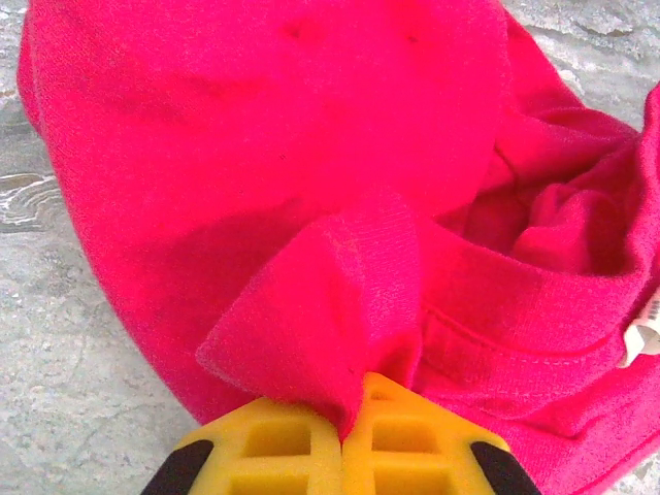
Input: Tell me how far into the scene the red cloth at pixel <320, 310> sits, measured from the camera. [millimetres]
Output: 69 millimetres
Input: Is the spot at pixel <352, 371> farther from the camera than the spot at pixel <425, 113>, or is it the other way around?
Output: the spot at pixel <425, 113>
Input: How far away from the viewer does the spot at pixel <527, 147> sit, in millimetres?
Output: 144 millimetres
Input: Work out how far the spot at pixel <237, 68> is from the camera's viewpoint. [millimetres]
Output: 109 millimetres
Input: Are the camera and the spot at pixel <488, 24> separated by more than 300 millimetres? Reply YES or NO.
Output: NO
